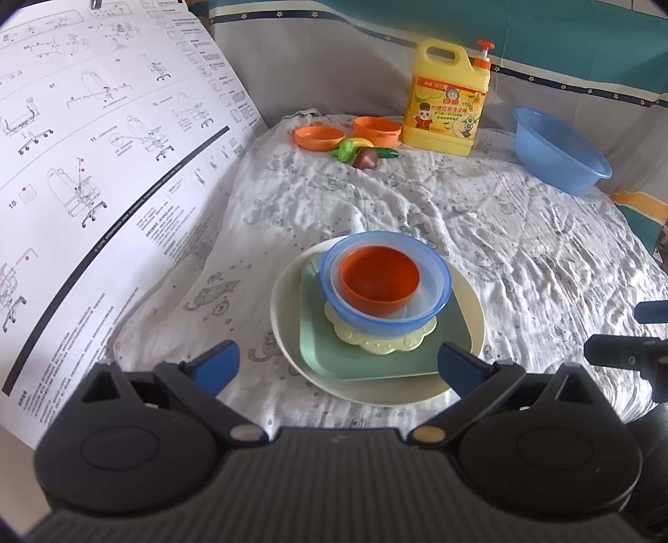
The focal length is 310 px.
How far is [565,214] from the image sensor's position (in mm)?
464

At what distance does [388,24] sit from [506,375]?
776 millimetres

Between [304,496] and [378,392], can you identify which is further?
[378,392]

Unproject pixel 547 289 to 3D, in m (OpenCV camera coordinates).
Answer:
(0.256, 0.026, 0.315)

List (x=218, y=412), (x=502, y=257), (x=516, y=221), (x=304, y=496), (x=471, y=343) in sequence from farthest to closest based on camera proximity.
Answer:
(x=516, y=221)
(x=502, y=257)
(x=471, y=343)
(x=218, y=412)
(x=304, y=496)

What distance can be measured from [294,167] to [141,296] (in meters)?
0.301

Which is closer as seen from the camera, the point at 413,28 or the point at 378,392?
the point at 378,392

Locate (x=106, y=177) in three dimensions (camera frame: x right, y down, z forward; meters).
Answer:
(-0.270, -0.106, 0.279)

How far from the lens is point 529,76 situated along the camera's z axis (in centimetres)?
53.8

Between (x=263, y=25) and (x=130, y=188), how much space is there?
21.62 inches

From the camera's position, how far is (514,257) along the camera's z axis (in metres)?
0.355

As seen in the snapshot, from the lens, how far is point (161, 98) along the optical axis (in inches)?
15.06

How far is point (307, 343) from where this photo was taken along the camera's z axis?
23.8 cm

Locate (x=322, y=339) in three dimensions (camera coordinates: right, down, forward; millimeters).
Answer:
(-12, 58, 249)

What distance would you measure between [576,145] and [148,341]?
37.03 inches

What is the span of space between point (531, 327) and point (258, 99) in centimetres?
75.2

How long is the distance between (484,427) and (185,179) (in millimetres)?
446

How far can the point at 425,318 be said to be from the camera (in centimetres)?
21.5

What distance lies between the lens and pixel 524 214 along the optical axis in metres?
0.441

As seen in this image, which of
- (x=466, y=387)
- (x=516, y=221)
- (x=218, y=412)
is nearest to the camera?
(x=218, y=412)

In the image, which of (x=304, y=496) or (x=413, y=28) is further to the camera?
(x=413, y=28)

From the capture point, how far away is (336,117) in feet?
2.103

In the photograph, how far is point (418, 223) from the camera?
384 mm
